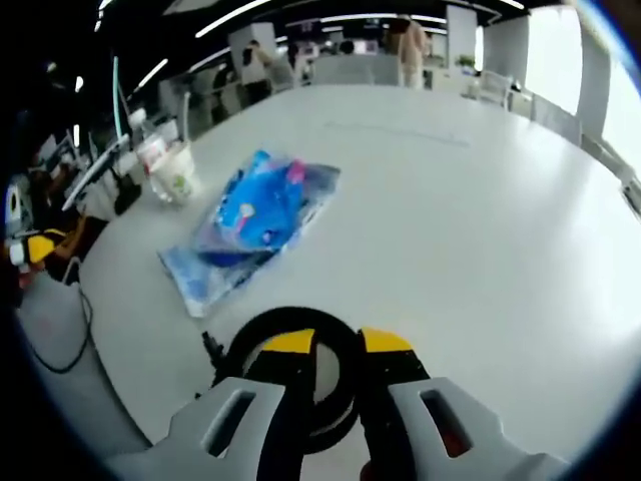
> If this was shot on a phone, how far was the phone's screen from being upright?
50 deg.
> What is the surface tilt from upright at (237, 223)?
26 deg.
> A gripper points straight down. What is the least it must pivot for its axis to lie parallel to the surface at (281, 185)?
80 deg.
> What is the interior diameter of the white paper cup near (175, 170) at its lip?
60 mm.
